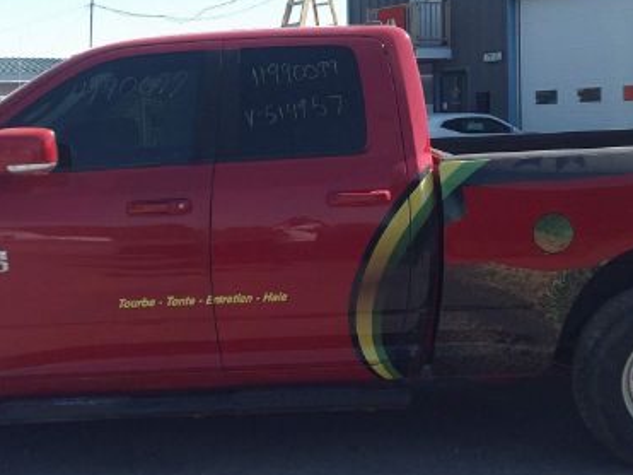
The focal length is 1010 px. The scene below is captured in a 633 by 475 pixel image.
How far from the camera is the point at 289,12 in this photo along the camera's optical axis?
28.0 m

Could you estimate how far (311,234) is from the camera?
14.7ft

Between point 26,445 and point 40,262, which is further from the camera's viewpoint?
point 26,445

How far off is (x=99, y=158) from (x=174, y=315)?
2.59ft

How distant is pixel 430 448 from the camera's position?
507 centimetres

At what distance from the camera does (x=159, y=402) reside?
4625 millimetres

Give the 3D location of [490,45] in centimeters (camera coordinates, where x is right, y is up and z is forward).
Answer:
(378, 418, 2183)

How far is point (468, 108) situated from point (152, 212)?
731 inches

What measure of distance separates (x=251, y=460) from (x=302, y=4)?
2362 centimetres

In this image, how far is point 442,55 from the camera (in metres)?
22.9

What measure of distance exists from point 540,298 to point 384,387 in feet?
2.70

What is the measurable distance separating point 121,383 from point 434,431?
1686 millimetres

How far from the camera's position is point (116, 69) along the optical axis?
464cm

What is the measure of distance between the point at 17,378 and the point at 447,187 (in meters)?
2.14

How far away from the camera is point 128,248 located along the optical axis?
446 cm

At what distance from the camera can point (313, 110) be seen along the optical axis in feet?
15.2

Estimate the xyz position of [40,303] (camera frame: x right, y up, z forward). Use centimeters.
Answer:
(-123, -29, 450)

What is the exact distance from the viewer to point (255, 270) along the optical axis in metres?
4.48

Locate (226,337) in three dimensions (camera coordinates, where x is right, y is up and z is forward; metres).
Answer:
(-0.41, -0.45, 4.57)
